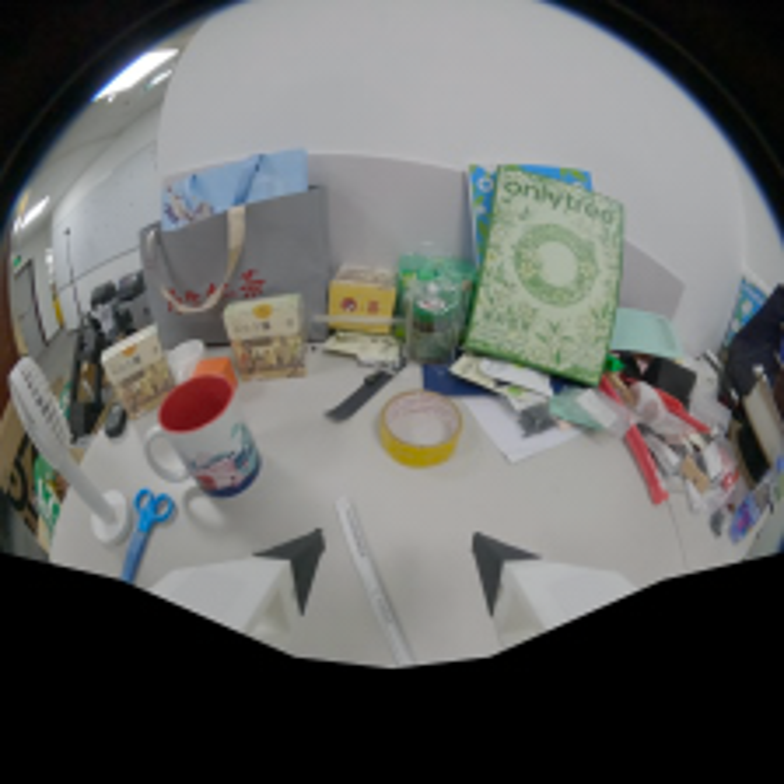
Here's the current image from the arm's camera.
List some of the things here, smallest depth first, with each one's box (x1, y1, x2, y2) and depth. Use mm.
- white pen: [336, 497, 416, 665], 243 mm
- red and white mug: [144, 374, 262, 497], 274 mm
- beige small box: [102, 326, 175, 420], 301 mm
- light blue bag: [161, 150, 308, 231], 328 mm
- gray paper bag: [140, 189, 336, 350], 338 mm
- yellow tape roll: [382, 392, 462, 469], 340 mm
- beige small box: [224, 294, 308, 382], 354 mm
- green transparent container: [406, 276, 466, 364], 384 mm
- yellow box: [329, 266, 396, 332], 411 mm

